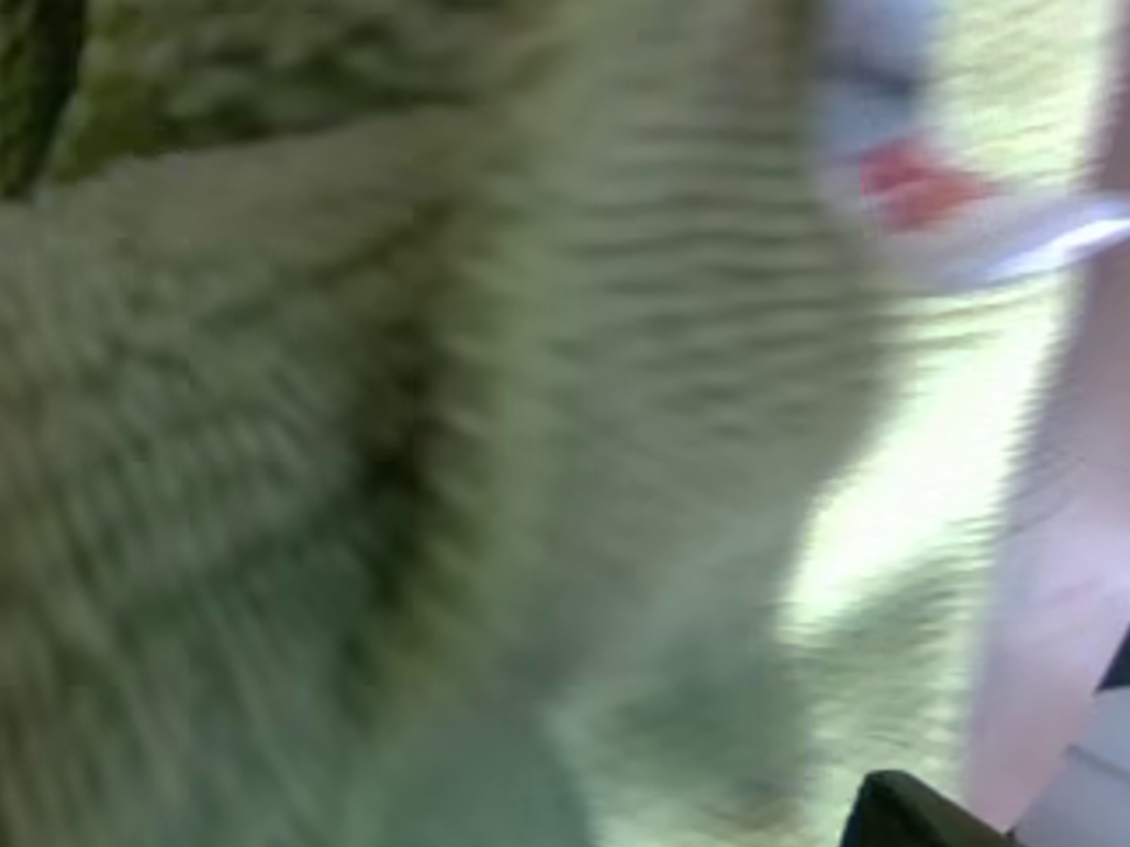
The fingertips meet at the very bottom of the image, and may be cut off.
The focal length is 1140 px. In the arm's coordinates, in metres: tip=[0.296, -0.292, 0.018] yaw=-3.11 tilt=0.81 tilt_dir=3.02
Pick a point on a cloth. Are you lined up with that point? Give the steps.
Cloth: pixel (239, 558)
Spot straight below the gripper: (410, 823)
Offset right in the image ≈ -0.012 m
Offset up in the image ≈ 0.033 m
Image right, in the arm's axes = (cos(yaw), sin(yaw)) = (cos(-3.11), sin(-3.11)) = (-1.000, -0.032)
Image up, in the arm's axes = (-sin(yaw), cos(yaw)) = (0.032, -1.000)
Move = offset right · image right + offset up · image up = -0.012 · (-1.000, -0.032) + 0.033 · (0.032, -1.000) = (0.013, -0.033) m
Goal = tip + move = (0.296, -0.292) + (0.013, -0.033) = (0.309, -0.325) m
Distance to move = √(0.013² + (-0.033)²) = 0.035 m
Lined up (within 0.02 m)? 0.035 ≥ 0.02, so no
